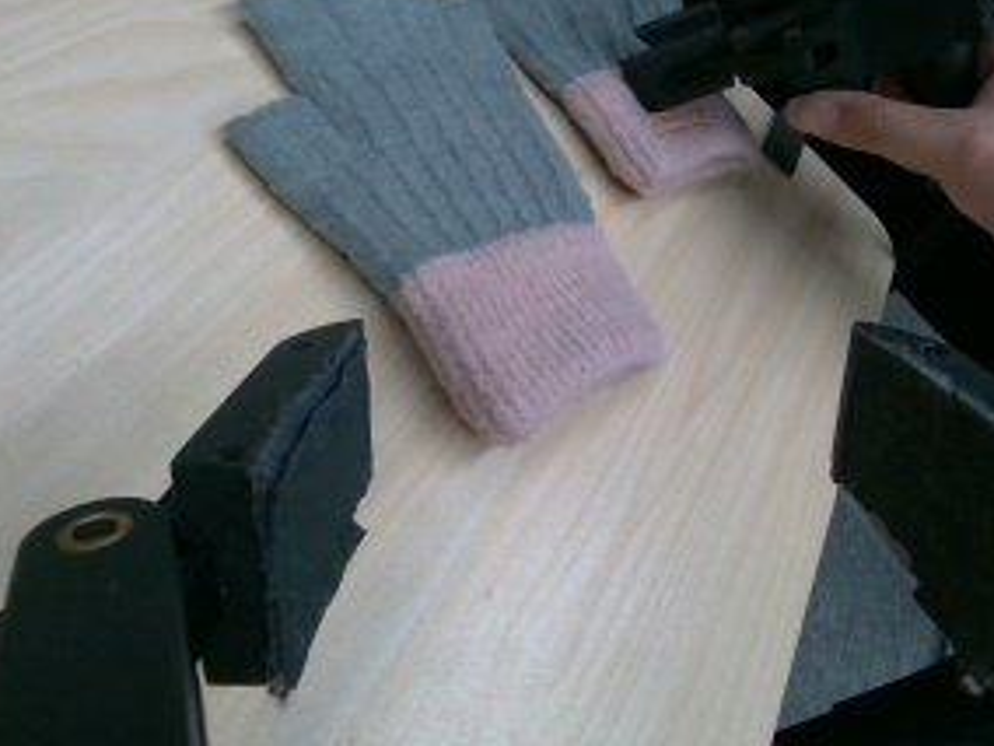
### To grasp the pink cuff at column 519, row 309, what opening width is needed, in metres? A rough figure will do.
0.05

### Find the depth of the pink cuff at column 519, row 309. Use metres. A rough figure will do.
0.21

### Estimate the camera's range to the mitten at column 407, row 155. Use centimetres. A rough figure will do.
22

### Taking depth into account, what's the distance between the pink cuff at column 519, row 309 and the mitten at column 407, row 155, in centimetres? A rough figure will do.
6

